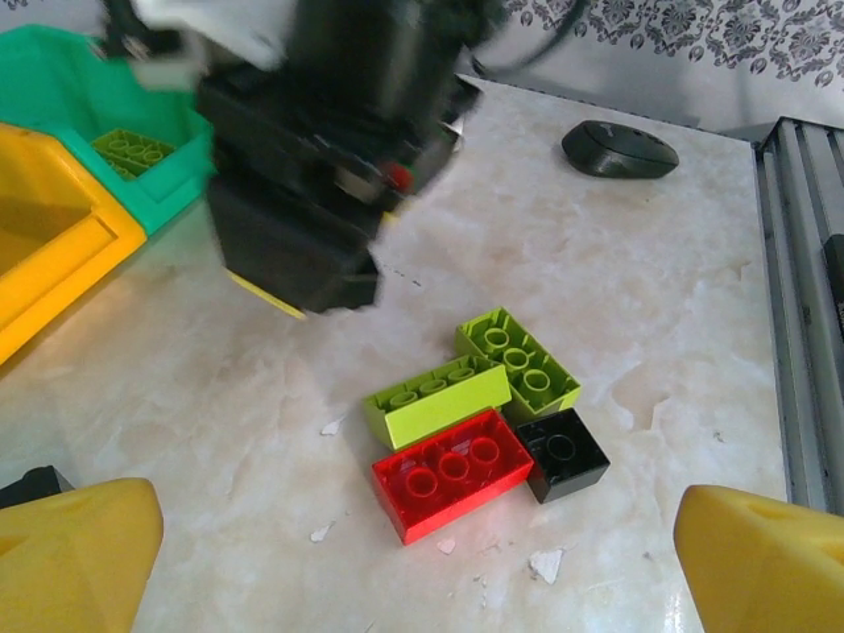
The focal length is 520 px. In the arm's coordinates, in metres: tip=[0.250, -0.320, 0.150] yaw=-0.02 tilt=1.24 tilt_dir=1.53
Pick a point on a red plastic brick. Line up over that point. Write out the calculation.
Red plastic brick: at (455, 471)
Going straight down, the gripper lands: below the picture
Offset right in the picture ≈ 0.026 m
Offset up in the picture ≈ 0.073 m
Picture right, in the arm's axes = (cos(yaw), sin(yaw)) = (cos(-0.02), sin(-0.02)) = (1.000, -0.020)
Picture up, in the arm's axes = (-sin(yaw), cos(yaw)) = (0.020, 1.000)
Move = offset right × picture right + offset up × picture up = 0.026 × (1.000, -0.020) + 0.073 × (0.020, 1.000) = (0.027, 0.072) m
Target = tip + move = (0.250, -0.320) + (0.027, 0.072) = (0.277, -0.248) m
Length of the move = √(0.027² + 0.072²) = 0.077 m
Lined up to begin with (within 0.02 m)? 0.077 ≥ 0.02, so no
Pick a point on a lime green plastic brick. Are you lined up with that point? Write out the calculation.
Lime green plastic brick: at (543, 388)
Going straight down, the gripper lands: below the picture
Offset right in the picture ≈ 0.071 m
Offset up in the picture ≈ 0.115 m
Picture right, in the arm's axes = (cos(yaw), sin(yaw)) = (cos(-0.02), sin(-0.02)) = (1.000, -0.020)
Picture up, in the arm's axes = (-sin(yaw), cos(yaw)) = (0.020, 1.000)
Move = offset right × picture right + offset up × picture up = 0.071 × (1.000, -0.020) + 0.115 × (0.020, 1.000) = (0.073, 0.114) m
Target = tip + move = (0.250, -0.320) + (0.073, 0.114) = (0.323, -0.206) m
Length of the move = √(0.073² + 0.114²) = 0.135 m
Lined up (within 0.02 m)? 0.135 ≥ 0.02, so no
